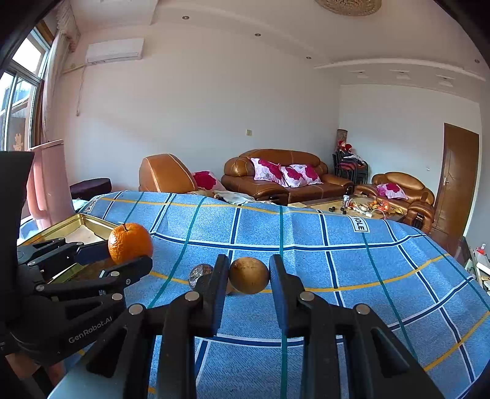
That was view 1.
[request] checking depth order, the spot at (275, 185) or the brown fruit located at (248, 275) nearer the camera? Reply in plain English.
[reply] The nearer one is the brown fruit located at (248, 275).
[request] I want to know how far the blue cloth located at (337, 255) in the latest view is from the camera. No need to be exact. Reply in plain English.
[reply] It's 1 ft away.
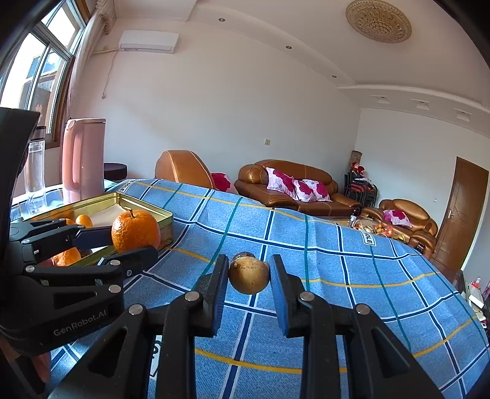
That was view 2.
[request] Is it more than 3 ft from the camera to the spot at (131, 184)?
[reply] no
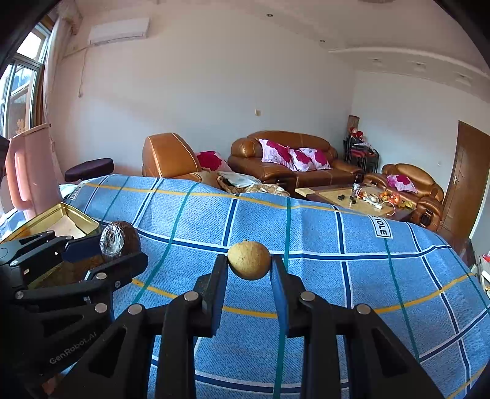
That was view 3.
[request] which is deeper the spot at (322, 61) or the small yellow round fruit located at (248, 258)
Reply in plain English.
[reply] The spot at (322, 61).
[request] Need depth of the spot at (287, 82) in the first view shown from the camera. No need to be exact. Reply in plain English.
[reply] Around 9 ft.
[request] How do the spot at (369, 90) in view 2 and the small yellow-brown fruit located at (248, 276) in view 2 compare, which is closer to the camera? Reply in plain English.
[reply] Should be the small yellow-brown fruit located at (248, 276) in view 2.
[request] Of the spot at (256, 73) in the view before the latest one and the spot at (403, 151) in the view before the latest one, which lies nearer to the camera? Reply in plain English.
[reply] The closer one is the spot at (256, 73) in the view before the latest one.
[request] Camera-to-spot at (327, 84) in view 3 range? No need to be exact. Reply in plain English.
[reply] Estimated at 9 ft.
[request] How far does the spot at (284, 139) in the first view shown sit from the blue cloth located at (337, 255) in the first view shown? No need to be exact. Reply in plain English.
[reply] It comes to 11 ft.
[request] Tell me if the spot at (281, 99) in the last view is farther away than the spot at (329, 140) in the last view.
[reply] no
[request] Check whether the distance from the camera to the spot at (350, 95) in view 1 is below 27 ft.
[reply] yes
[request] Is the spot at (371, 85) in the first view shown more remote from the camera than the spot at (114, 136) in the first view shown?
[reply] yes
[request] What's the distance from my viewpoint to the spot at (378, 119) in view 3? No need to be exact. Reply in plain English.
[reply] Maybe 10 ft.
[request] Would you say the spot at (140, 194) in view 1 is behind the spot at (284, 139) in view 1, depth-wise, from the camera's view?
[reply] no
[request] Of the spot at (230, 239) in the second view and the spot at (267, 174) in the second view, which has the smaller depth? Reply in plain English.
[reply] That would be the spot at (230, 239) in the second view.
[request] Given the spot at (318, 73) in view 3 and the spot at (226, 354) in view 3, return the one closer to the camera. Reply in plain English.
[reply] The nearer one is the spot at (226, 354) in view 3.
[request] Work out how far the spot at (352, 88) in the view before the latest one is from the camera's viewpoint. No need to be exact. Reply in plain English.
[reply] The spot at (352, 88) in the view before the latest one sits about 9 ft away.
